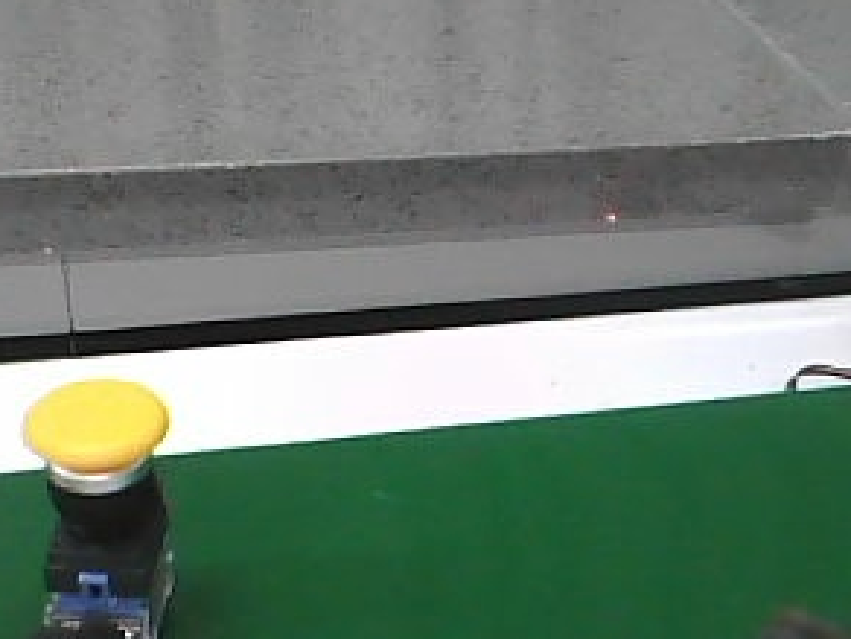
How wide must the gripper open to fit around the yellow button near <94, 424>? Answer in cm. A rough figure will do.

4 cm

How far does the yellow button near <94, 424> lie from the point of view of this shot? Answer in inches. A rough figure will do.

15 in

